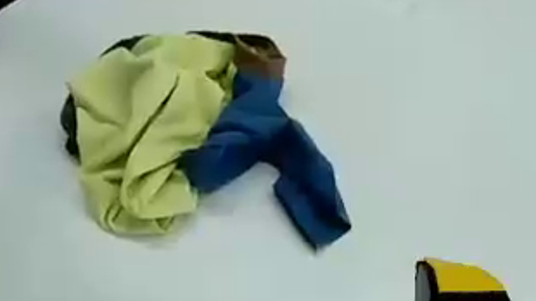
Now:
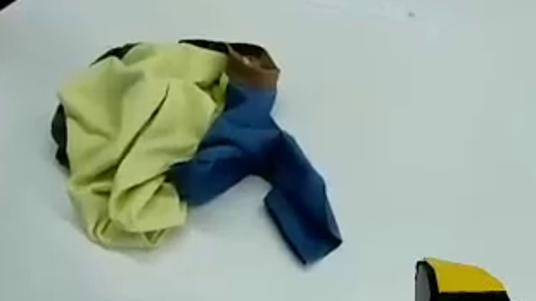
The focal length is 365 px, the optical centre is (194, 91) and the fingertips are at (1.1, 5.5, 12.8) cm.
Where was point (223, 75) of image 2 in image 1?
[231, 64]
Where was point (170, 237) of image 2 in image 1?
[181, 224]
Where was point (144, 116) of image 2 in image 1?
[154, 105]
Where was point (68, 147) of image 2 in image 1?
[78, 137]
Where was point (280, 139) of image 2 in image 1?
[289, 126]
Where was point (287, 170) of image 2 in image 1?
[296, 157]
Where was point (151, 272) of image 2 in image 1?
[161, 259]
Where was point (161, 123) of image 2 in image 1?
[172, 112]
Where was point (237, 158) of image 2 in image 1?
[247, 144]
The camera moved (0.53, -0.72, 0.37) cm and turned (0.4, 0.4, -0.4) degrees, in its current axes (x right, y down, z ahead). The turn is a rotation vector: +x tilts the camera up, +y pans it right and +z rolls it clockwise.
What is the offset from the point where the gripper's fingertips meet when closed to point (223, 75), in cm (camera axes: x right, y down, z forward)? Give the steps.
Same point in image 1: (231, 64)
Lens distortion: small
Without the rotation = (231, 64) rotated by (-0.4, -0.4, 0.4) degrees = (229, 67)
Shift in y = 67 - 75 = -8 px, too small to triangulate
Depth ≈ 34.2 cm
Right of the camera = (x - centre x) · depth / focal length = (223 - 194) · 34.2 / 365 = 2.7 cm
Down from the camera = (y - centre y) · depth / focal length = (75 - 91) · 34.2 / 365 = -1.5 cm
From the fingertips = (right, down, depth) - fingertips = (2.7, -1.5, 34.2) - (1.1, 5.5, 12.8) = (1.6, -7.0, 21.4) cm
Is that point where the fingertips would close? no
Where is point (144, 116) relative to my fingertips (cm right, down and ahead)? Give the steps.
Same point in image 1: (154, 105)
Lens distortion: small
Without the rotation = (154, 105) rotated by (-0.4, -0.4, 0.4) degrees = (151, 107)
Shift in y = 107 - 116 = -9 px, too small to triangulate
Depth ≈ 27.8 cm
Right of the camera = (x - centre x) · depth / focal length = (144 - 194) · 27.8 / 365 = -3.8 cm
Down from the camera = (y - centre y) · depth / focal length = (116 - 91) · 27.8 / 365 = 1.9 cm
From the fingertips = (right, down, depth) - fingertips = (-3.8, 1.9, 27.8) - (1.1, 5.5, 12.8) = (-4.9, -3.6, 15.0) cm
Is that point where the fingertips would close? no
